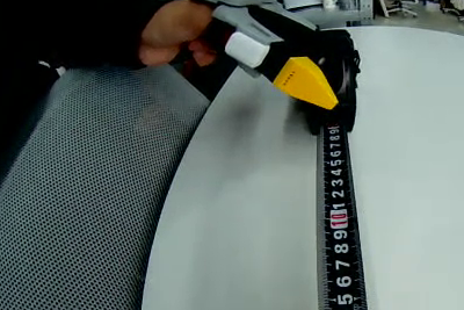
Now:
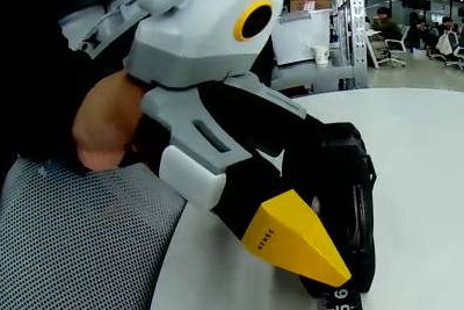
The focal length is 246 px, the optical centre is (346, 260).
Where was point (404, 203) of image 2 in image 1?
[386, 91]
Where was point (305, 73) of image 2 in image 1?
[313, 16]
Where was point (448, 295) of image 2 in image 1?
[414, 137]
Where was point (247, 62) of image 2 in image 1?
out of view
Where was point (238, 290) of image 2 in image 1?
[258, 138]
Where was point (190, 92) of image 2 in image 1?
[243, 9]
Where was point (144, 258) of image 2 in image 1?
[176, 138]
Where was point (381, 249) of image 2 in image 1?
[365, 111]
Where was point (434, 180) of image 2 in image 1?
[413, 81]
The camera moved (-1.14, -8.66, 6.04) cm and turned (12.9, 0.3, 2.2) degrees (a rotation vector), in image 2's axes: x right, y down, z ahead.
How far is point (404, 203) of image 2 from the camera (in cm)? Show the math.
Match in image 1: (386, 91)
Lens distortion: too large to triangulate
Estimated depth: about 19.9 cm
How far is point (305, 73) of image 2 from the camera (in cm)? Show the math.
Match in image 1: (313, 16)
Lens distortion: too large to triangulate
Estimated depth: about 71.6 cm
